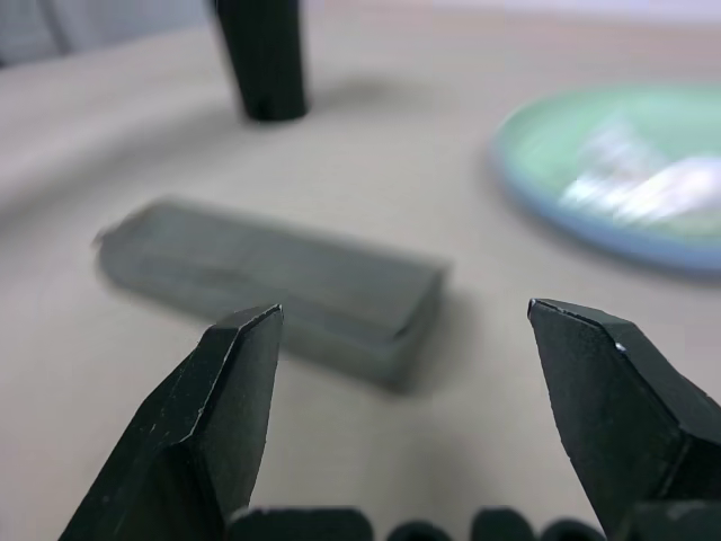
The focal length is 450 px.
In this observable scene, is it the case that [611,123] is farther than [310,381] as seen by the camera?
Yes

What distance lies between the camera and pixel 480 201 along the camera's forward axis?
0.819 feet

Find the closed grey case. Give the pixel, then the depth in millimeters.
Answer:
(272,287), 164 millimeters

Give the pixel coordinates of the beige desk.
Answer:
(136, 125)

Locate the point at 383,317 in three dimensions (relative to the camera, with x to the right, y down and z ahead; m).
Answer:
(0.009, 0.015, 0.146)

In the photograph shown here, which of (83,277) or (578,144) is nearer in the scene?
(83,277)

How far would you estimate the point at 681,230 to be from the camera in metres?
0.202

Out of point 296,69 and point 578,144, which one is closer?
point 578,144

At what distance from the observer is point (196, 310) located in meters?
0.188

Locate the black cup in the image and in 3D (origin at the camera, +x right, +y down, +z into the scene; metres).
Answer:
[261,58], at (-0.071, -0.162, 0.336)

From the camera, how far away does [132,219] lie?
0.213 m

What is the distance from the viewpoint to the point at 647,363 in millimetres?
67

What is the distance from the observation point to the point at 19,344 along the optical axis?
0.193m

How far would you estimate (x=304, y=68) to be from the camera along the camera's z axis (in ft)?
1.180

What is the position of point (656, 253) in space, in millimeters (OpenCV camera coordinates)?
(124, -7, 181)

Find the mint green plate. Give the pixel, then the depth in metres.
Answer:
[552, 138], 0.276 metres

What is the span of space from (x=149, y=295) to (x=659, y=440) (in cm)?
19.6

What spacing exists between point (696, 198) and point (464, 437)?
184 millimetres

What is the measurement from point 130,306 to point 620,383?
20.3cm

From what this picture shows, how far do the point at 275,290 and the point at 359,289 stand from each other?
3.1 centimetres

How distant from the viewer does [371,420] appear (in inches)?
5.95
